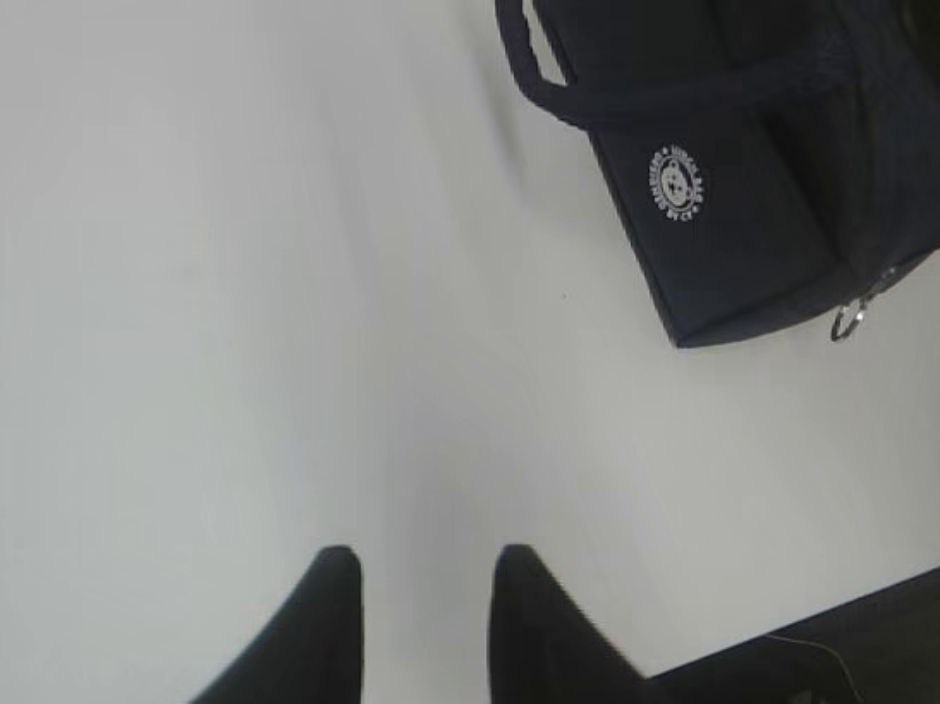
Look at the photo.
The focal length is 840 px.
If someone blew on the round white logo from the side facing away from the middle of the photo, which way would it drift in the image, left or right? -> left
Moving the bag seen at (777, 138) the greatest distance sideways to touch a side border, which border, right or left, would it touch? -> left
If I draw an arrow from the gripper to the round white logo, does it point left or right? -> right
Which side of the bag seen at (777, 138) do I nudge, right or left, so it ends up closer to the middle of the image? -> right
